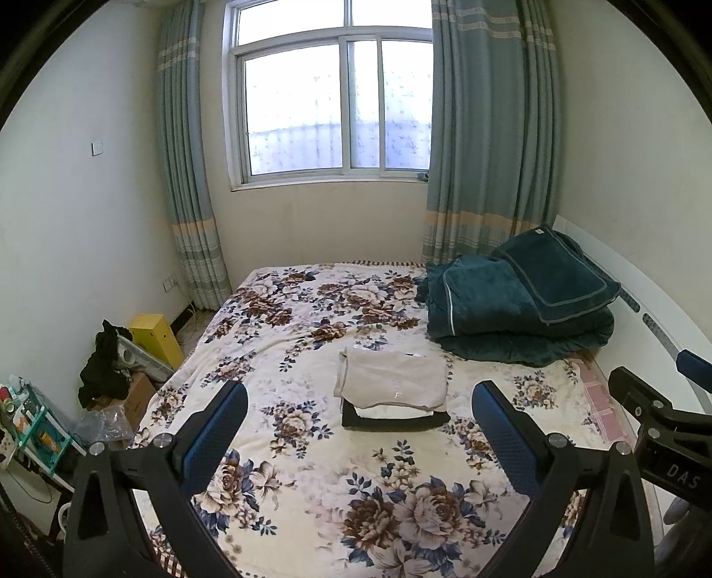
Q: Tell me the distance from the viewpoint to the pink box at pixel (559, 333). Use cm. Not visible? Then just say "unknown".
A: unknown
Q: Would you say pixel (504, 180) or the folded clothes at pixel (391, 386) is farther from the camera? Not visible? Then just say "unknown".
A: I'd go with pixel (504, 180).
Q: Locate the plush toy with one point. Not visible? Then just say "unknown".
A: unknown
